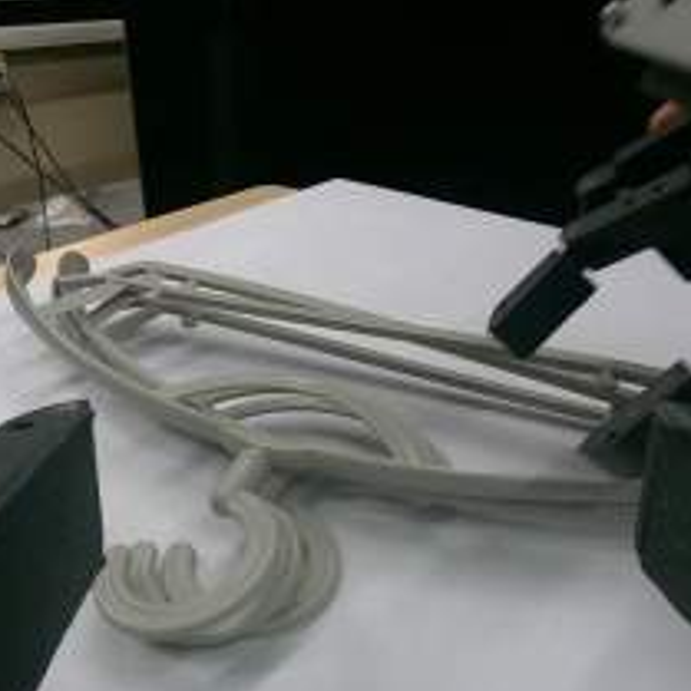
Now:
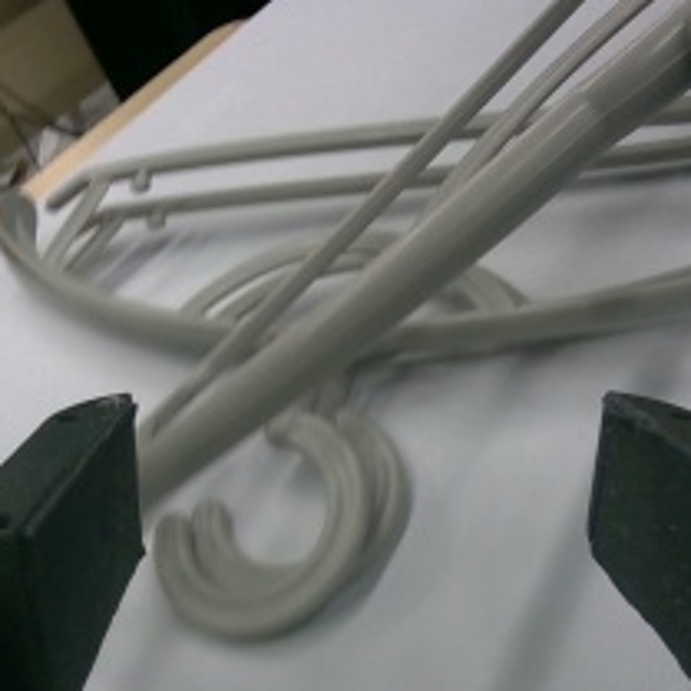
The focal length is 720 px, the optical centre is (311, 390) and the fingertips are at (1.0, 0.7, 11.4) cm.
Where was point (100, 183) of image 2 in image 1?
[155, 276]
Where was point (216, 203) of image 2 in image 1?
[240, 326]
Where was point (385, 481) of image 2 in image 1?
[317, 567]
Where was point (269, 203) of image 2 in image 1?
[280, 341]
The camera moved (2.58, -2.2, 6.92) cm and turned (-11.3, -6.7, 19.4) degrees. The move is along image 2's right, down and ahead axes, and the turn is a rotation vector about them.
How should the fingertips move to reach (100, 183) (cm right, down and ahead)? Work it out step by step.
Match in image 1: (155, 276)
Lens distortion: small
Without the rotation = (155, 276) rotated by (11.3, 6.7, -19.4) degrees = (181, 178)
Parallax in x = 181 - 100 = 81 px
Pixels from centre = 181 - 311 = -130 px
Depth = (focal length * move right - pixels from centre * move ahead) / parallax = (720 * 2.58 - (-130) * 6.92) / 81 = (1857.6 - (-899.6)) / 81 = 2757.2 / 81 = 34.0 cm
Right of the camera = (x - centre x) * depth / focal length = (100 - 311) * 34.0 / 720 = -10.0 cm
Down from the camera = (y - centre y) * depth / focal length = (183 - 390) * 34.0 / 720 = -9.8 cm
From the fingertips = (right, down, depth) - fingertips = (-10.0, -9.8, 34.0) - (1.0, 0.7, 11.4) = (-11.0, -10.5, 22.6) cm
Would the fingertips close on that exact spot? no
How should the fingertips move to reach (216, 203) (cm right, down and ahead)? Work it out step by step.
Match in image 1: (240, 326)
Lens distortion: small
Without the rotation = (240, 326) rotated by (11.3, 6.7, -19.4) degrees = (280, 196)
Parallax in x = 280 - 216 = 64 px
Pixels from centre = 280 - 311 = -31 px
Depth = (focal length * move right - pixels from centre * move ahead) / parallax = (720 * 2.58 - (-31) * 6.92) / 64 = (1857.6 - (-214.52)) / 64 = 2072.12 / 64 = 32.4 cm
Right of the camera = (x - centre x) * depth / focal length = (216 - 311) * 32.4 / 720 = -4.3 cm
Down from the camera = (y - centre y) * depth / focal length = (203 - 390) * 32.4 / 720 = -8.4 cm
From the fingertips = (right, down, depth) - fingertips = (-4.3, -8.4, 32.4) - (1.0, 0.7, 11.4) = (-5.3, -9.1, 21.0) cm
Would the fingertips close on that exact spot? no
